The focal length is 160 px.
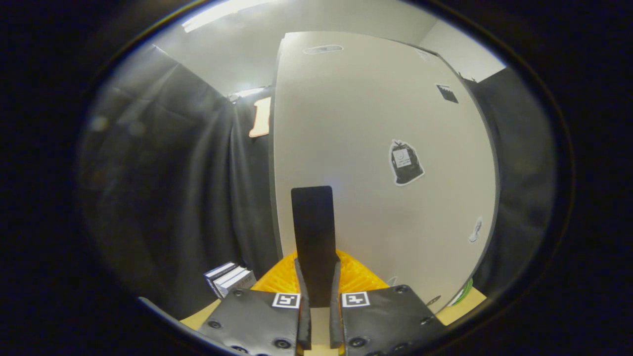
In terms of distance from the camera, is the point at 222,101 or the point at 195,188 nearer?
the point at 195,188

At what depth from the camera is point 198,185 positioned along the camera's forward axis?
0.584 metres

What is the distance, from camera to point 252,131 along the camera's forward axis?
809mm

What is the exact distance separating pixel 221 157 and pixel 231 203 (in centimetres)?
30.0

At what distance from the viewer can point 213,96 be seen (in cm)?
66.2

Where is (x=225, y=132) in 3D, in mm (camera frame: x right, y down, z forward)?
(-576, -363, 815)

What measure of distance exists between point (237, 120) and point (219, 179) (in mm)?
458

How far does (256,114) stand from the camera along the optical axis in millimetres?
823

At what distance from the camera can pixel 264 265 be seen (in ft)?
2.456

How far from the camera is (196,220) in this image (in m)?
0.528

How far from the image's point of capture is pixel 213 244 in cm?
59.4

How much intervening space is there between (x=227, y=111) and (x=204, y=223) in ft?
2.615

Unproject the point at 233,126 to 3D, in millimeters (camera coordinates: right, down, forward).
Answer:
(-552, -421, 869)

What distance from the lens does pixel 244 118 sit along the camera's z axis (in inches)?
34.21

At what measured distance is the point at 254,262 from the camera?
0.750 meters

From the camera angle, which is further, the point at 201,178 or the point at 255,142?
the point at 255,142

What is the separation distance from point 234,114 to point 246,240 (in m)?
0.911

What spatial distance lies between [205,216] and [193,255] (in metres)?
0.225

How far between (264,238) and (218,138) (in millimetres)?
685

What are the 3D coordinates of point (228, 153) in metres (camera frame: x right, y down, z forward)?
(-0.544, -0.211, 0.840)

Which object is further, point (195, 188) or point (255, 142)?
point (255, 142)
